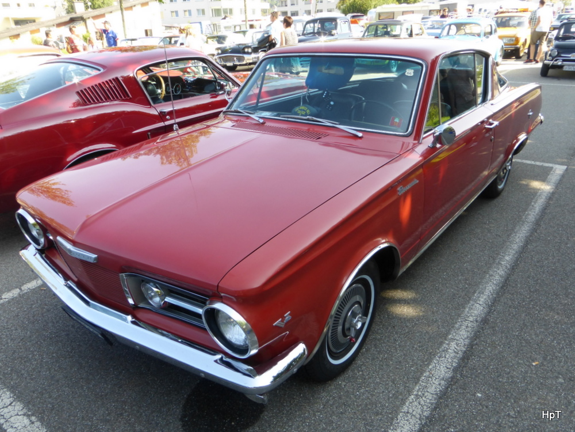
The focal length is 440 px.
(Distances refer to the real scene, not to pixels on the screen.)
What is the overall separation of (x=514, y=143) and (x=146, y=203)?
3.74m

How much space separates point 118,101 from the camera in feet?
14.4

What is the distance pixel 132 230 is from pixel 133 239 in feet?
0.24

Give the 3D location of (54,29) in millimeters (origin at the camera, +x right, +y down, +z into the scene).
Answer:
(-12722, -10181, 23750)

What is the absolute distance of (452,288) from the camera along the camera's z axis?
10.3ft

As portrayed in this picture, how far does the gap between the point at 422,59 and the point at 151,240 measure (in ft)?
6.99

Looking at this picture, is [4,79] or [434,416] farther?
[4,79]

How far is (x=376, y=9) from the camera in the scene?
3173cm

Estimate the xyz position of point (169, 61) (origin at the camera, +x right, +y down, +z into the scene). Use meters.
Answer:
(-1.33, -1.75, 4.93)

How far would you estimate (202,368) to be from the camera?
5.82ft

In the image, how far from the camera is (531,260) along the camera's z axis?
3449 millimetres

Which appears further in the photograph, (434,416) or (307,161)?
(307,161)

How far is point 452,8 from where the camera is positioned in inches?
1628

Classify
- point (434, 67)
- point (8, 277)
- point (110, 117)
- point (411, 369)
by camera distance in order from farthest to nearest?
point (110, 117), point (8, 277), point (434, 67), point (411, 369)

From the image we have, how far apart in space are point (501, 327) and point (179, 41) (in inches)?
653

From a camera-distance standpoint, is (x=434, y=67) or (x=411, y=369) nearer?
(x=411, y=369)

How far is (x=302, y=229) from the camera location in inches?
75.8

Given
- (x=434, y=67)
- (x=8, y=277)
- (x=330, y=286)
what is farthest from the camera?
(x=8, y=277)

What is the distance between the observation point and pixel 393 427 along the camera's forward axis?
2098mm

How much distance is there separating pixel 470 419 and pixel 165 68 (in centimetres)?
447

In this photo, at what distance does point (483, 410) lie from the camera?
2.16 meters

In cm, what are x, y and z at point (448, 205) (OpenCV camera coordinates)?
(117, -8, 316)

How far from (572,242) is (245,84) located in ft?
10.0
